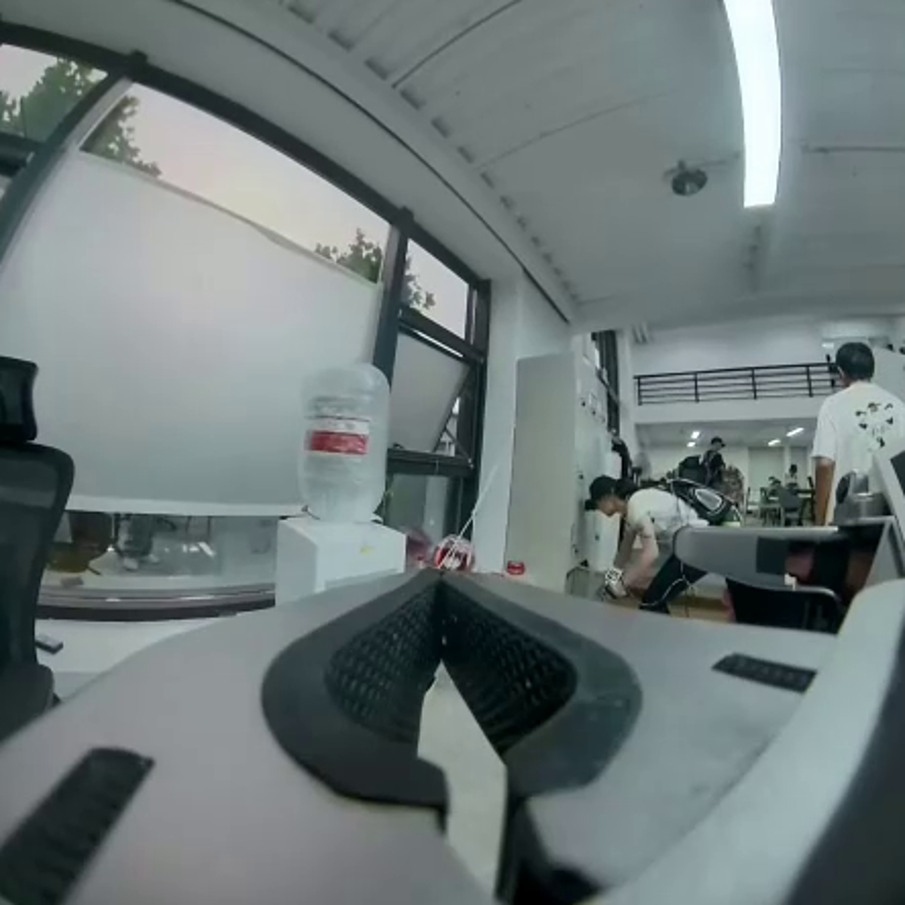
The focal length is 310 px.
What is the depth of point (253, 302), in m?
1.12
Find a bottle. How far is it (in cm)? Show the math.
Position in the image: (345, 445)
Opposite edges: (303, 440), (385, 445)
Size in the image = sqrt((385 - 303)^2 + (445 - 440)^2) = 82 px
Actual size ≈ 23.1 cm
Distance from the camera = focal length * actual size / size in the image = 310 * 23.1 / 82 = 87.3 cm
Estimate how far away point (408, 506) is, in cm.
200.3
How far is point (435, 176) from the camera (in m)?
1.48
